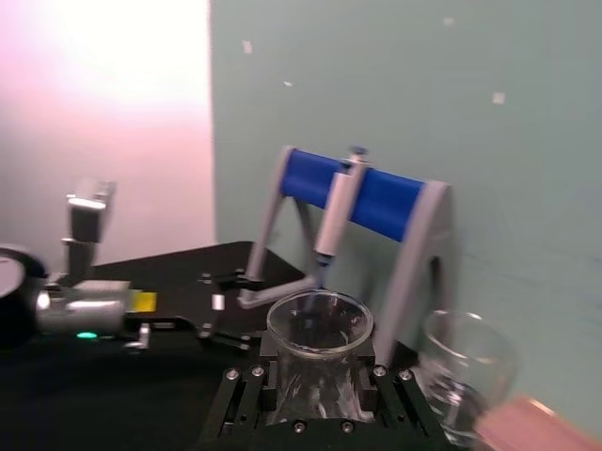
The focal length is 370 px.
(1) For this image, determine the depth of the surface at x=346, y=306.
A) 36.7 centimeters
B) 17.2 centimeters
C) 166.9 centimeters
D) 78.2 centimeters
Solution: B)
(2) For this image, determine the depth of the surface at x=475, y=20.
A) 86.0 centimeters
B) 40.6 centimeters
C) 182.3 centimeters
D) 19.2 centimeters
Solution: B)
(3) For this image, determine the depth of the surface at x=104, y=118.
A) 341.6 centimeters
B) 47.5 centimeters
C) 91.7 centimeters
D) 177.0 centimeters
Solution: C)
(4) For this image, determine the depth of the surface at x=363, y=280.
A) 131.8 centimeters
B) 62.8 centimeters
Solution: B)
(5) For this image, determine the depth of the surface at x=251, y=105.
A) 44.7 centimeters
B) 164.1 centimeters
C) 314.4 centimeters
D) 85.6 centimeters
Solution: D)
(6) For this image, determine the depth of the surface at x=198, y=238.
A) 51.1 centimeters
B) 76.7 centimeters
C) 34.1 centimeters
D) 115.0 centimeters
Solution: D)
